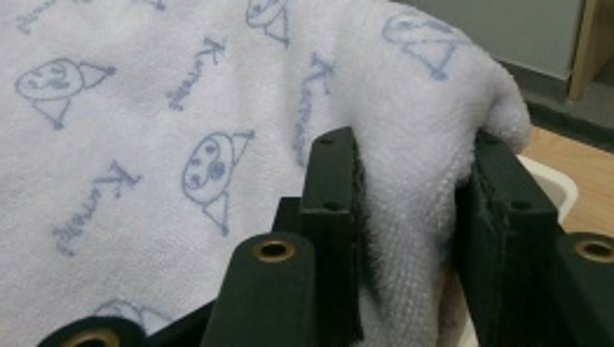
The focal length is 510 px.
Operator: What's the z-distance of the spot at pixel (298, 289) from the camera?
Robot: In this image, the depth of the spot at pixel (298, 289) is roughly 0.063 meters.
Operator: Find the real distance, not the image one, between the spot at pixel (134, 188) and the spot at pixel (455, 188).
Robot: From the spot at pixel (134, 188) to the spot at pixel (455, 188) it is 0.077 meters.
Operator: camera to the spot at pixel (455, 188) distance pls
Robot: The depth of the spot at pixel (455, 188) is 0.089 meters.
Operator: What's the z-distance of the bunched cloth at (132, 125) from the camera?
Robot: The bunched cloth at (132, 125) has a depth from the camera of 0.140 meters.
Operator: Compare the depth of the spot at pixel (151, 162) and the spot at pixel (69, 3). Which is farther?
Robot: Out of the spot at pixel (151, 162) and the spot at pixel (69, 3), the one further from the camera is the spot at pixel (69, 3).
